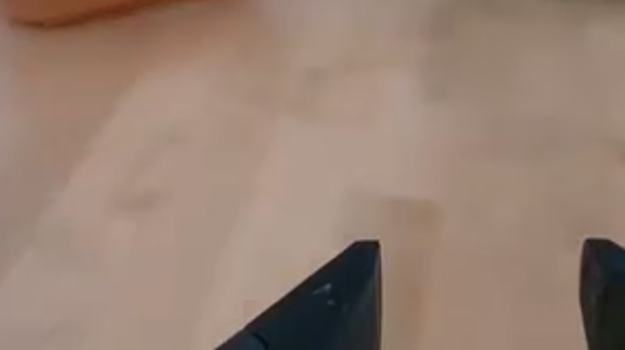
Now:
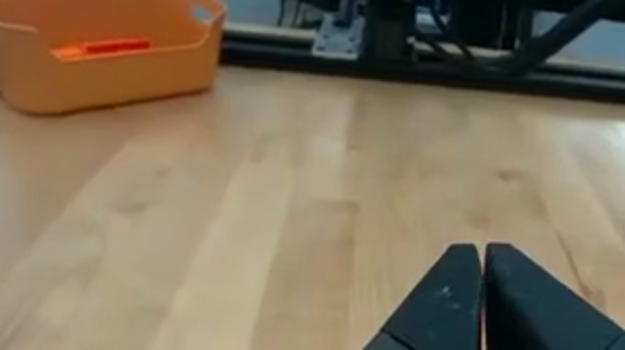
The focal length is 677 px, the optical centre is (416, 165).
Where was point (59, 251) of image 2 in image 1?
[34, 286]
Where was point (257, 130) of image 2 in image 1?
[310, 56]
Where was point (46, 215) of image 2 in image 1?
[25, 214]
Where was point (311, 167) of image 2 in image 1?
[375, 132]
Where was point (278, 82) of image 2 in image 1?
out of view
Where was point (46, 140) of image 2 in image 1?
[41, 69]
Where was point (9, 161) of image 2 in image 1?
out of view
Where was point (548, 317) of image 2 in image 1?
on the gripper
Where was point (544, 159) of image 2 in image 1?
out of view
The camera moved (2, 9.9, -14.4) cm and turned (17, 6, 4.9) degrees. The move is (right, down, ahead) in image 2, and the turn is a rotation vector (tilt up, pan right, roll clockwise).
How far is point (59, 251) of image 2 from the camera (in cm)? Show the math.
Match in image 1: (34, 286)
Lens distortion: small
Without the rotation = (34, 286) rotated by (-17, -6, -4.9) degrees = (-96, 575)
Shift in y = 575 − 251 = 324 px
Pixels from centre = 575 − 165 = 410 px
Depth = (focal length × move down − pixels from centre × move ahead) / shift = (677 × 9.9 − 410 × (-14.4)) / 324 = (6702.3 − (-5904)) / 324 = 12606.3 / 324 = 38.9 cm
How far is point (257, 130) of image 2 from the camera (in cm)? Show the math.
Match in image 1: (310, 56)
Lens distortion: small
Without the rotation = (310, 56) rotated by (-17, -6, -4.9) degrees = (235, 271)
Shift in y = 271 − 130 = 141 px
Pixels from centre = 271 − 165 = 106 px
Depth = (focal length × move down − pixels from centre × move ahead) / shift = (677 × 9.9 − 106 × (-14.4)) / 141 = (6702.3 − (-1526.4)) / 141 = 8228.7 / 141 = 58.4 cm
